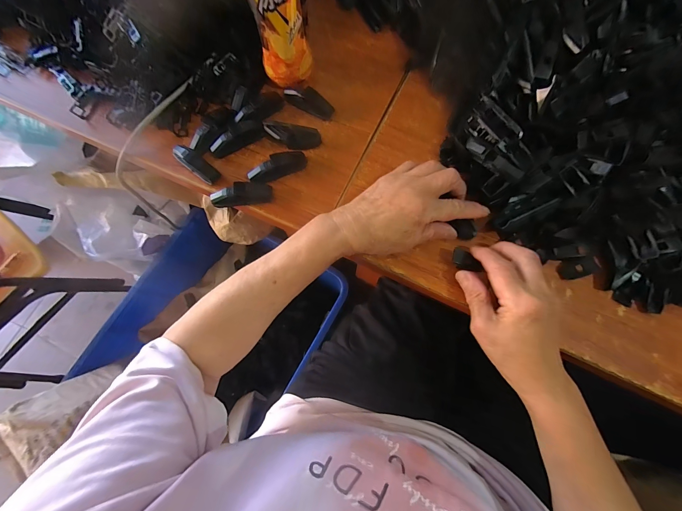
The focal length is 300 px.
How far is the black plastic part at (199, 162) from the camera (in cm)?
37.6
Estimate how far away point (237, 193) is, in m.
0.355
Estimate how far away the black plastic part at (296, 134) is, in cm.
38.4
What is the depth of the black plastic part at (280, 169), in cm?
37.5
